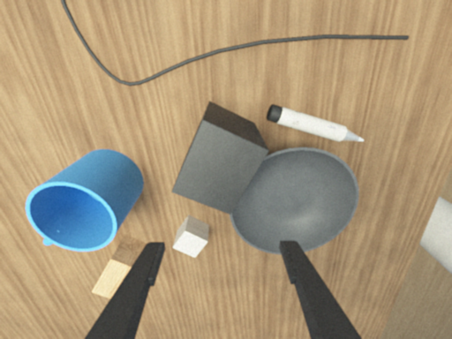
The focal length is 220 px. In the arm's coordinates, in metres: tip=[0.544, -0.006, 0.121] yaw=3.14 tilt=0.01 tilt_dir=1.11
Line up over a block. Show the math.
Block: at (221, 160)
Spot straight below the gripper: (222, 181)
Offset right in the picture ~ -0.001 m
Offset up in the picture ~ 0.019 m
Picture right, in the arm's axes = (cos(yaw), sin(yaw)) = (cos(3.14), sin(3.14)) = (-1.000, 0.002)
Picture up, in the arm's axes = (-sin(yaw), cos(yaw)) = (-0.002, -1.000)
Move = offset right * picture right + offset up * picture up = -0.001 * (-1.000, 0.002) + 0.019 * (-0.002, -1.000) = (0.001, -0.019) m
Goal = tip + move = (0.544, -0.006) + (0.001, -0.019) = (0.545, -0.025) m
Distance to move = sqrt(0.001**2 + (-0.019)**2) = 0.019 m
Lined up to begin with (within 0.02 m)? 0.019 < 0.02, so yes
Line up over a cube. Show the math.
Cube: at (192, 236)
Spot straight below the gripper: (222, 181)
Offset right in the picture ~ -0.038 m
Offset up in the picture ~ -0.106 m
Picture right, in the arm's axes = (cos(yaw), sin(yaw)) = (cos(3.14), sin(3.14)) = (-1.000, 0.002)
Picture up, in the arm's axes = (-sin(yaw), cos(yaw)) = (-0.002, -1.000)
Move = offset right * picture right + offset up * picture up = -0.038 * (-1.000, 0.002) + (-0.106) * (-0.002, -1.000) = (0.038, 0.106) m
Goal = tip + move = (0.544, -0.006) + (0.038, 0.106) = (0.582, 0.100) m
Distance to move = sqrt(0.038**2 + 0.106**2) = 0.113 m
Lined up to begin with (within 0.02 m)? 0.113 >= 0.02, so no
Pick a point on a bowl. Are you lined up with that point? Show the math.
Bowl: at (297, 200)
Spot straight below the gripper: (222, 181)
Offset right in the picture ~ 0.096 m
Offset up in the picture ~ -0.075 m
Picture right, in the arm's axes = (cos(yaw), sin(yaw)) = (cos(3.14), sin(3.14)) = (-1.000, 0.002)
Picture up, in the arm's axes = (-sin(yaw), cos(yaw)) = (-0.002, -1.000)
Move = offset right * picture right + offset up * picture up = 0.096 * (-1.000, 0.002) + (-0.075) * (-0.002, -1.000) = (-0.096, 0.075) m
Goal = tip + move = (0.544, -0.006) + (-0.096, 0.075) = (0.448, 0.069) m
Distance to move = sqrt((-0.096)**2 + 0.075**2) = 0.122 m
Lined up (within 0.02 m)? 0.122 >= 0.02, so no
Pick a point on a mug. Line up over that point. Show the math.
Mug: at (81, 210)
Spot straight below the gripper: (222, 181)
Offset right in the picture ~ -0.163 m
Offset up in the picture ~ -0.068 m
Picture right, in the arm's axes = (cos(yaw), sin(yaw)) = (cos(3.14), sin(3.14)) = (-1.000, 0.002)
Picture up, in the arm's axes = (-sin(yaw), cos(yaw)) = (-0.002, -1.000)
Move = offset right * picture right + offset up * picture up = -0.163 * (-1.000, 0.002) + (-0.068) * (-0.002, -1.000) = (0.163, 0.068) m
Goal = tip + move = (0.544, -0.006) + (0.163, 0.068) = (0.707, 0.062) m
Distance to move = sqrt(0.163**2 + 0.068**2) = 0.177 m
Lined up to begin with (within 0.02 m)? 0.177 >= 0.02, so no
